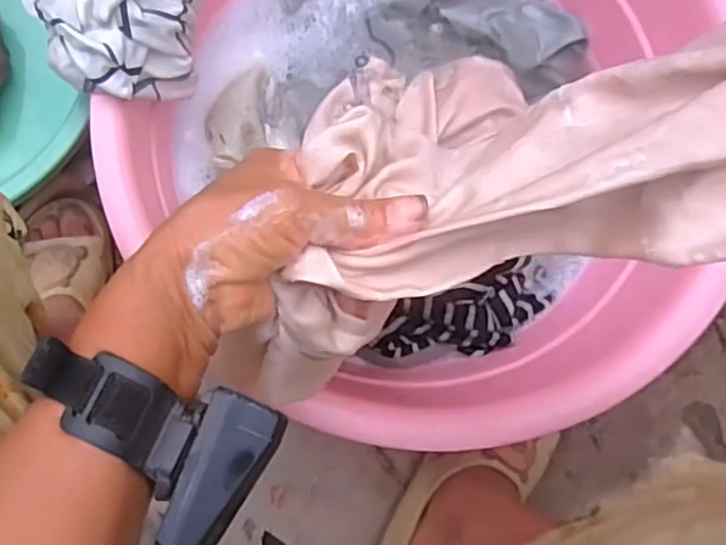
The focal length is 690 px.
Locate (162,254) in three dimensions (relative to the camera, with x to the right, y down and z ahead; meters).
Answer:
(-0.086, -0.008, 0.286)

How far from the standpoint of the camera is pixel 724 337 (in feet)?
2.509

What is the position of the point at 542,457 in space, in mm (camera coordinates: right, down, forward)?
(151, 164, 673)

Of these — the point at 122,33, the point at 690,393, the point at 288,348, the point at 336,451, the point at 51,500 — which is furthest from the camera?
the point at 690,393

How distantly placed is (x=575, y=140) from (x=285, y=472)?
0.478 m

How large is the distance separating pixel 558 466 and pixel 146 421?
54.3cm

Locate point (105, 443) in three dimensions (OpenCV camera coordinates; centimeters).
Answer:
(-10.1, 6.8, 25.7)

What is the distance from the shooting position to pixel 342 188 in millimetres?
319

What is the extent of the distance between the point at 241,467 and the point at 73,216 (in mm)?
430

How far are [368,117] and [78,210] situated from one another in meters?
0.408

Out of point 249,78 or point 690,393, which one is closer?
point 249,78

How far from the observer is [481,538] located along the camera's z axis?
1.952 ft

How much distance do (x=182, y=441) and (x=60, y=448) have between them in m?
0.051

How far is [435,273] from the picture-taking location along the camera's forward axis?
1.026 ft

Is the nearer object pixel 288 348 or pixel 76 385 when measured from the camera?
pixel 76 385

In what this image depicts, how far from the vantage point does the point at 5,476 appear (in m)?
0.247

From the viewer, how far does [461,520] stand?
2.000ft

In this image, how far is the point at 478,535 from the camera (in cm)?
59.7

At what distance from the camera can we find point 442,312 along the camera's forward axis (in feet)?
2.017

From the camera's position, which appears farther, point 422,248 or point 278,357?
point 278,357

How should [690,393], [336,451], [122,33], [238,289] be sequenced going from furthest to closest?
[690,393] → [336,451] → [122,33] → [238,289]

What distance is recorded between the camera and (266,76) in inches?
24.45
